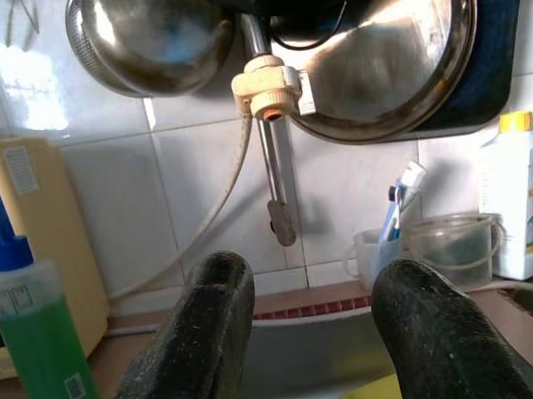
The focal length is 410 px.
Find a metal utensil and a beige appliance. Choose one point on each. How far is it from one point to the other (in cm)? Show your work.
Metal utensil: at (165, 48), depth ≈ 44.4 cm
Beige appliance: at (13, 185), depth ≈ 41.9 cm
Difference across the image ≈ 21.4 cm
Depth difference = 44.4 - 41.9 = 2.5 cm
Total distance = sqrt(difference across the image^2 + depth difference^2) = sqrt(21.4^2 + 2.5^2) = 21.5 cm
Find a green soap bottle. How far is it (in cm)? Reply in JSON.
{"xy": [24, 293], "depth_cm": 36.6}
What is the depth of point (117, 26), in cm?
42.7
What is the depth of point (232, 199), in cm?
61.2
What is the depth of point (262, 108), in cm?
38.3
